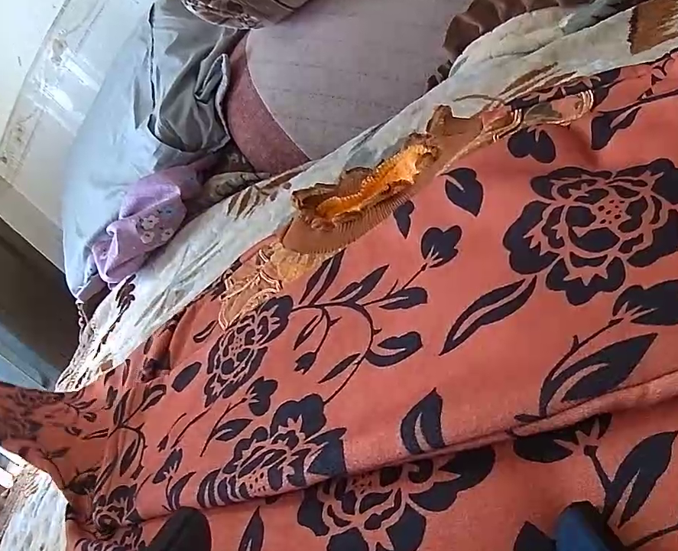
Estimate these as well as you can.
**How far away from the viewer does the point at (337, 242) sit? Report lengths in millimeters. A rough figure will do. Answer in a sentence.**
The depth is 274 millimeters.

**How far away from the viewer does the point at (253, 431) sit? Report lengths in millimeters. A rough figure will do. Answer in a sentence.**
The depth is 197 millimeters.

**How far away from the viewer does the orange garment @ (523, 373) sit? Report lengths in millimeters. A rough figure will do. Answer in a sentence.**
The depth is 118 millimeters.

**How far away from the viewer does the point at (77, 224) sit? Report lengths in millimeters. A rough figure will do. Answer in a sentence.**
The depth is 845 millimeters.

**How far away from the viewer does the point at (318, 172) sit? Report lengths in millimeters. A rough figure will do. Answer in a sentence.**
The depth is 476 millimeters.

